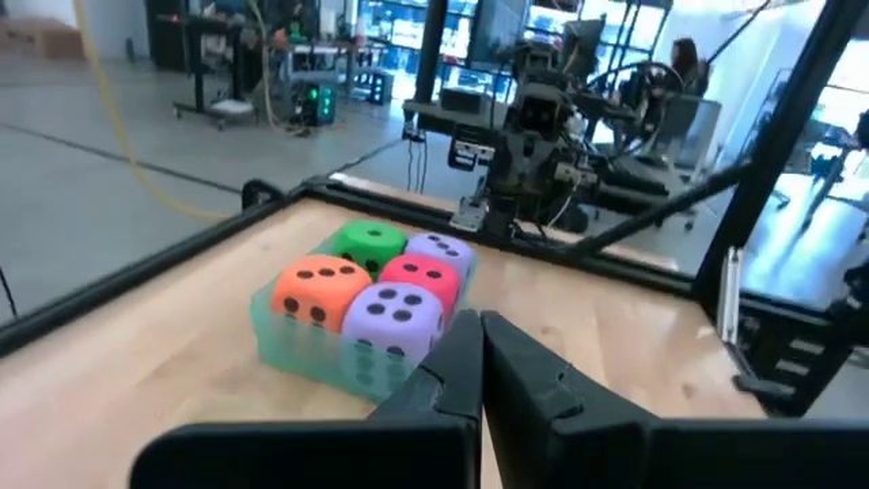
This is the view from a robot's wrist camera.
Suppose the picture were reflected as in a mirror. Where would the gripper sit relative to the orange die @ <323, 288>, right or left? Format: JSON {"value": "left"}
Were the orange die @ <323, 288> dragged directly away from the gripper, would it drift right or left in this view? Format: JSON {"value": "left"}
